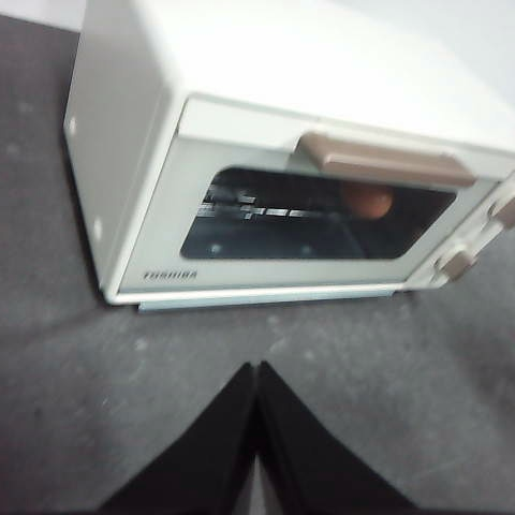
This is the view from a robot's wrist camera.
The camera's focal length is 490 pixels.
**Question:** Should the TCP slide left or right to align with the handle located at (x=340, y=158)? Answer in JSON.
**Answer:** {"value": "right"}

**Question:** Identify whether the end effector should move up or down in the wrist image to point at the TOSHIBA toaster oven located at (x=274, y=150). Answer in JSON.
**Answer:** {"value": "up"}

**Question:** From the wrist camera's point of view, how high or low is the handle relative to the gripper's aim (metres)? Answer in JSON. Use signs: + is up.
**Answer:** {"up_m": 0.028}

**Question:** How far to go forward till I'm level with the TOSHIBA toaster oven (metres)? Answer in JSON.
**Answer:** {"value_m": 0.182}

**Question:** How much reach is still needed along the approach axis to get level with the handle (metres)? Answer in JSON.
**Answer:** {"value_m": 0.168}

